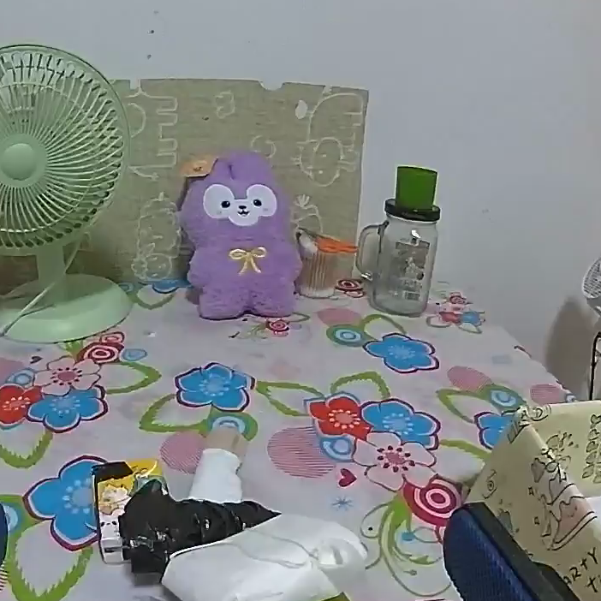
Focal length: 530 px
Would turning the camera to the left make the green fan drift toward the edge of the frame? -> no
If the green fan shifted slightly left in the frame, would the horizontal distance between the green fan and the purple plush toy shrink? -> no
